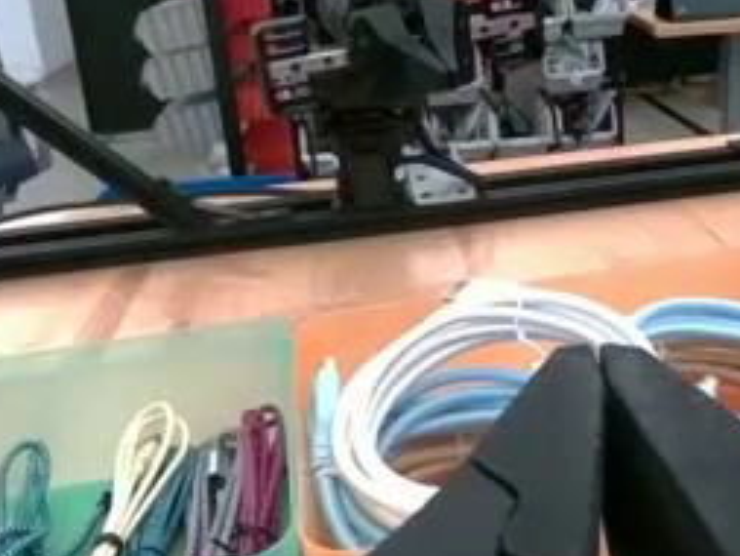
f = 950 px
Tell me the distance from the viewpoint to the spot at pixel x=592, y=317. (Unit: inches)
14.8 in

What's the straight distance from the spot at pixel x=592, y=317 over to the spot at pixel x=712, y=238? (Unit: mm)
340 mm

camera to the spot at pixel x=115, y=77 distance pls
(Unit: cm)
470.1 cm

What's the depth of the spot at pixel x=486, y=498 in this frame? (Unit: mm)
69 mm

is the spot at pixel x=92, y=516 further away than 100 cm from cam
no

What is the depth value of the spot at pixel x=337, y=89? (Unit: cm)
62.2 cm

